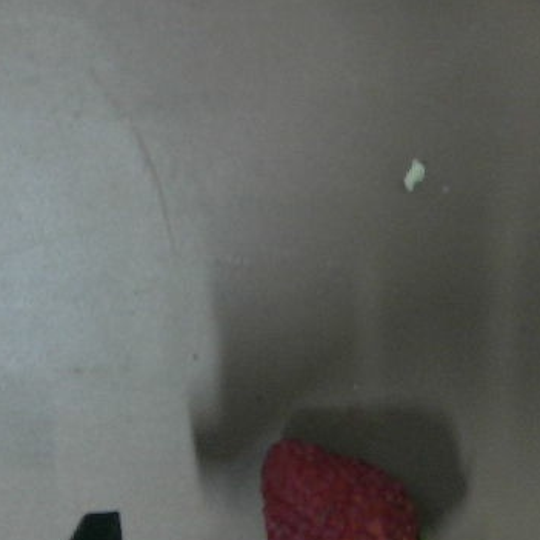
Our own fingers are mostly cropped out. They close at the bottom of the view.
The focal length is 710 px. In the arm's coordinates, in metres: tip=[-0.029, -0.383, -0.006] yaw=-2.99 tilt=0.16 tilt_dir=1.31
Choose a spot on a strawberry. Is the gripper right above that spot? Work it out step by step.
Strawberry: pixel (343, 537)
Going straight down, the gripper lands at: (336, 527)
Error right in the image ≈ 0.001 m
Error up in the image ≈ 0.012 m
Image right, in the arm's axes = (cos(yaw), sin(yaw)) = (cos(-2.99), sin(-2.99)) = (-0.989, -0.151)
Image up, in the arm's axes = (-sin(yaw), cos(yaw)) = (0.151, -0.989)
Move = error right · image right + error up · image up = 0.001 · (-0.989, -0.151) + 0.012 · (0.151, -0.989) = (0.001, -0.012) m
Goal = tip + move = (-0.029, -0.383) + (0.001, -0.012) = (-0.028, -0.395) m
Distance to move = √(0.001² + (-0.012)²) = 0.012 m
Lined up (within 0.02 m)? 0.012 < 0.02, so yes
